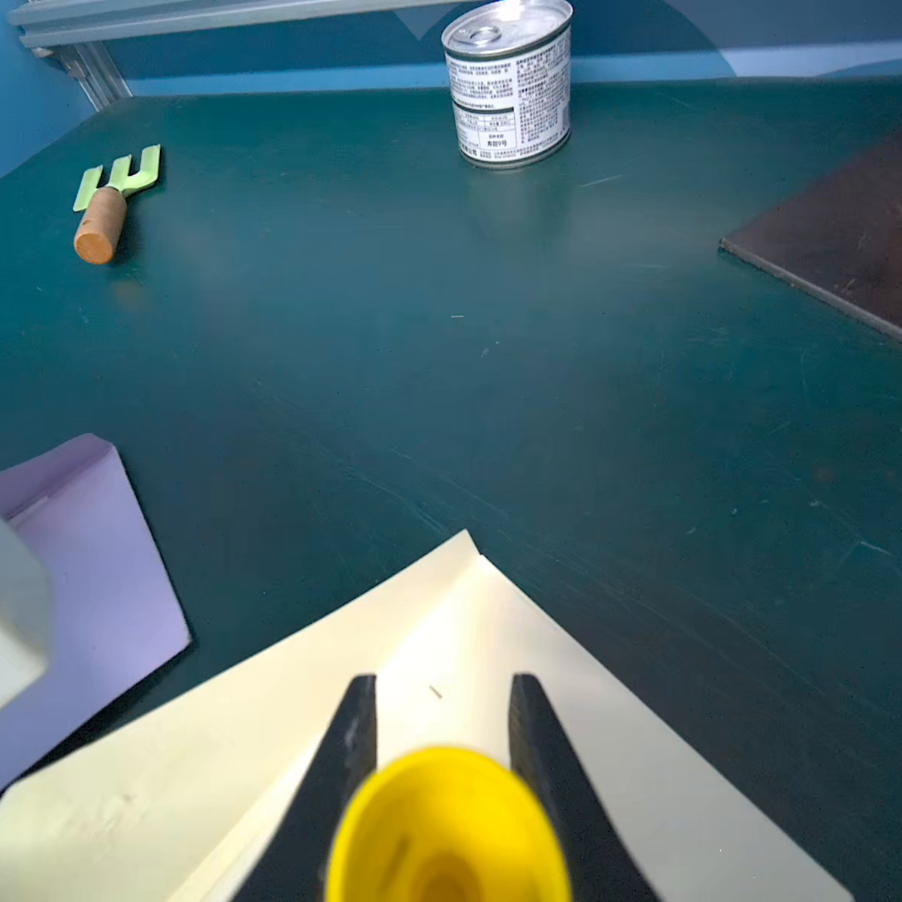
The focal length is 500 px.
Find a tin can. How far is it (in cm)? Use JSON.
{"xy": [512, 84], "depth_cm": 30.6}
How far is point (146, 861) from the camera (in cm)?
13.6
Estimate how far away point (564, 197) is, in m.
0.305
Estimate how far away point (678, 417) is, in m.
0.198
